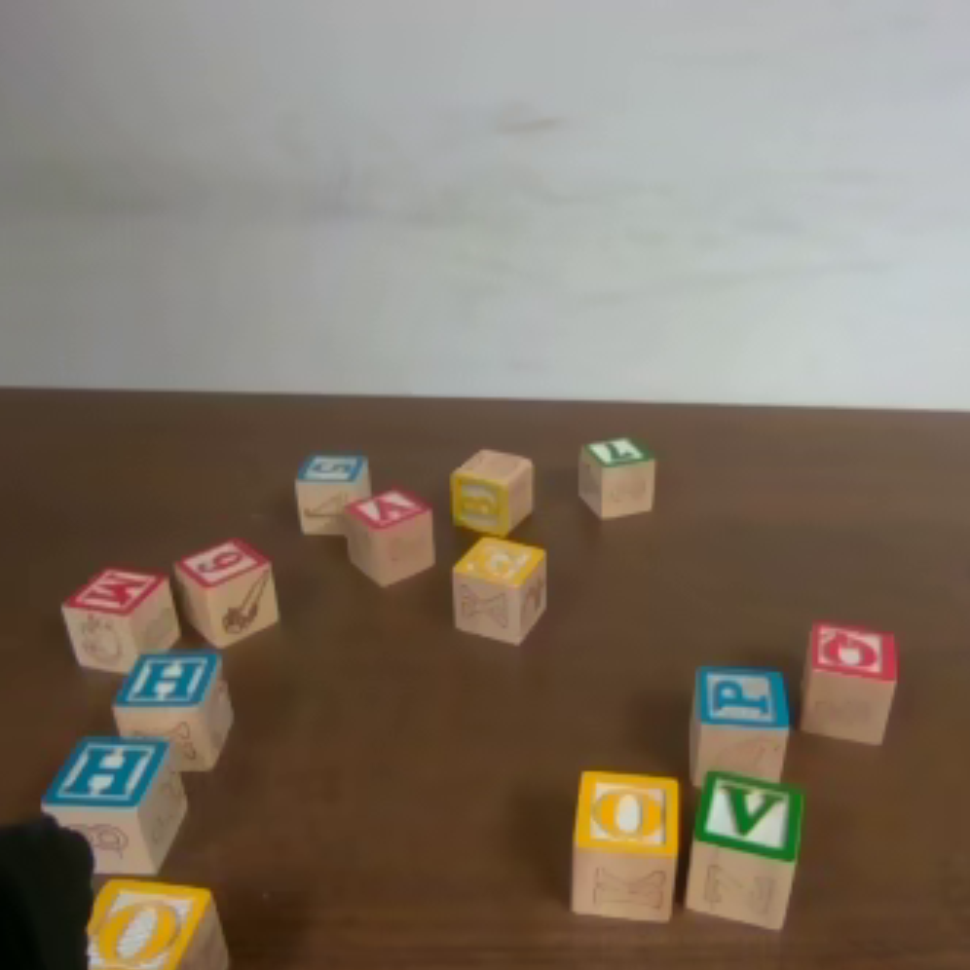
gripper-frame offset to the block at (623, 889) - Right by 2.0 cm, down by 14.5 cm, forward by 13.2 cm
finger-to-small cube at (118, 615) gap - 31.4 cm
